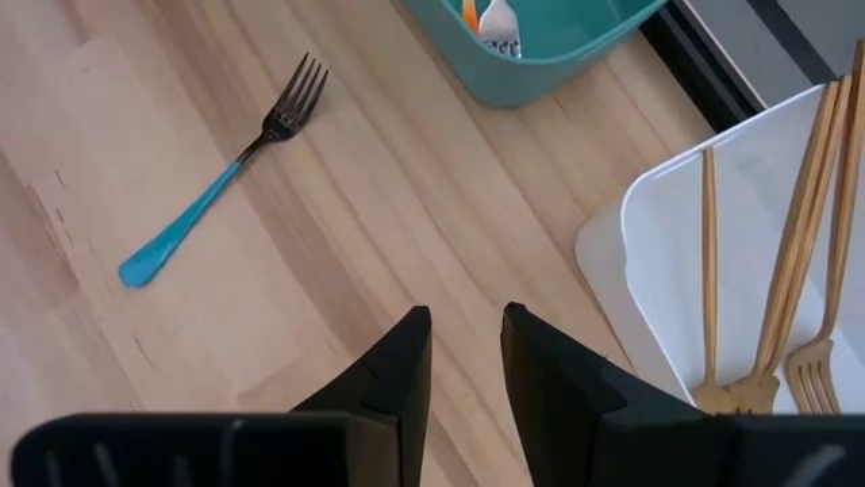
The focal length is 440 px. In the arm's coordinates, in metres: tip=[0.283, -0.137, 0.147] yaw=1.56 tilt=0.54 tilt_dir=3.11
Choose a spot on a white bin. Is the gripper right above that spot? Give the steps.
White bin: at (730, 257)
Spot straight below the gripper: (443, 322)
Gap right in the picture ≈ 0.177 m
Gap up in the picture ≈ 0.039 m
Picture right, in the arm's axes = (cos(yaw), sin(yaw)) = (cos(1.56), sin(1.56)) = (0.011, 1.000)
Picture up, in the arm's axes = (-sin(yaw), cos(yaw)) = (-1.000, 0.011)
Move = gap right × picture right + gap up × picture up = 0.177 × (0.011, 1.000) + 0.039 × (-1.000, 0.011) = (-0.037, 0.177) m
Target = tip + move = (0.283, -0.137) + (-0.037, 0.177) = (0.246, 0.040) m
Length of the move = √((-0.037)² + 0.177²) = 0.181 m
Lined up (within 0.02 m)? 0.181 ≥ 0.02, so no
